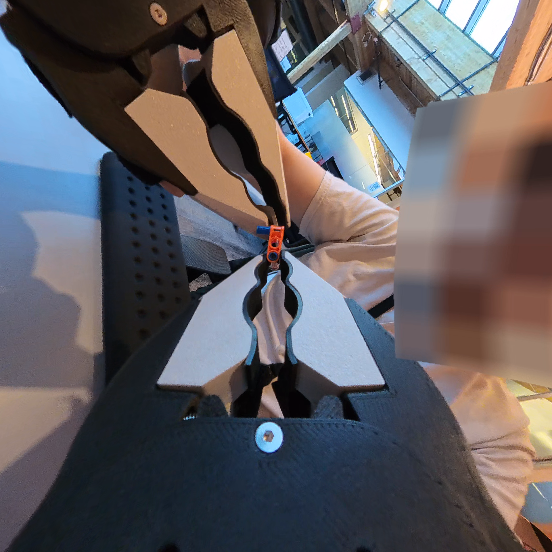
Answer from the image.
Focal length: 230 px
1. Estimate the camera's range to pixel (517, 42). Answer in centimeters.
220.7
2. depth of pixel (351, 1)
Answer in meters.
4.708
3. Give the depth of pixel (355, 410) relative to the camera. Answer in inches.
2.3
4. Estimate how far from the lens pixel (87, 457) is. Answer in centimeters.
5.1
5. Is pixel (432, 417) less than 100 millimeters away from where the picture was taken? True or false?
true
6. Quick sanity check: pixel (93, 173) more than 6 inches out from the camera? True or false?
true
